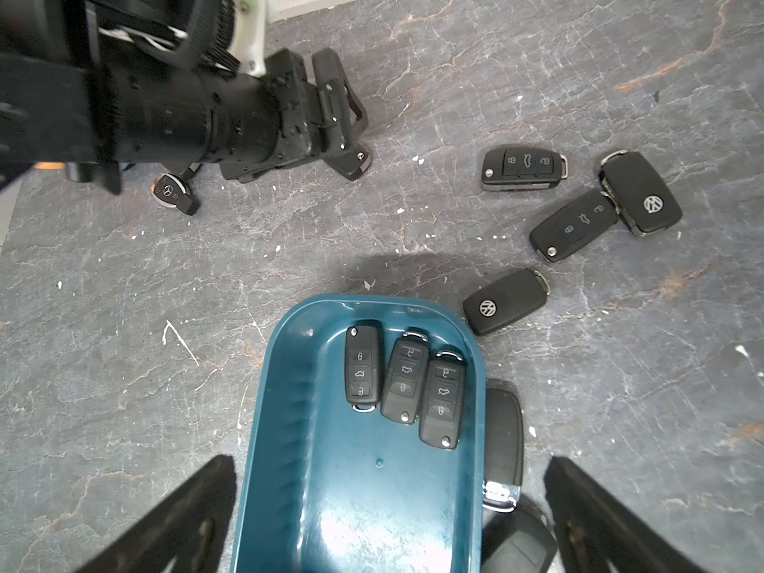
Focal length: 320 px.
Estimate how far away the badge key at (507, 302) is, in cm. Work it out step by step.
True size ≈ 3.4 cm
Edges: (495, 281), (517, 320)
Size in pixels = √((517 − 495)² + (320 − 281)²) = 45 px
Distance from the camera = focal length × true size ÷ size in pixels = 320 × 3.4 ÷ 45 = 24.2 cm
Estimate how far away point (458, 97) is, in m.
0.323
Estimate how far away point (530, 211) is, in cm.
28.3
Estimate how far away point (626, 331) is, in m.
0.246
